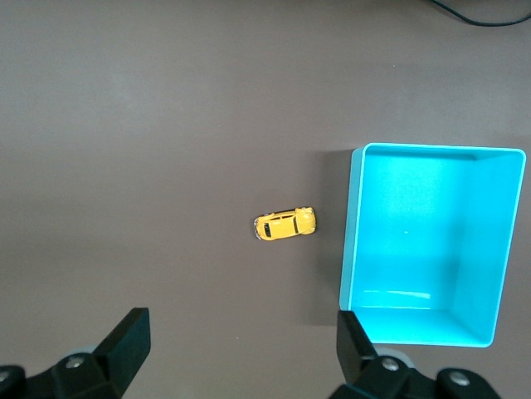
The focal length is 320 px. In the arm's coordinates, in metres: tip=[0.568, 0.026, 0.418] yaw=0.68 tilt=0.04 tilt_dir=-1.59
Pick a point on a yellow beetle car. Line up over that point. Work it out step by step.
Yellow beetle car: at (294, 222)
Spot straight below the gripper: (265, 199)
Error right in the image ≈ 0.050 m
Error up in the image ≈ -0.035 m
Image right, in the arm's axes = (cos(yaw), sin(yaw)) = (cos(0.68), sin(0.68)) = (0.778, 0.629)
Image up, in the arm's axes = (-sin(yaw), cos(yaw)) = (-0.629, 0.778)
Move = error right * image right + error up * image up = 0.050 * (0.778, 0.629) + (-0.035) * (-0.629, 0.778) = (0.061, 0.004) m
Goal = tip + move = (0.568, 0.026) + (0.061, 0.004) = (0.629, 0.030) m
Distance to move = sqrt(0.061^2 + 0.004^2) = 0.061 m
Lined up before the move (within 0.02 m)? 0.061 >= 0.02, so no
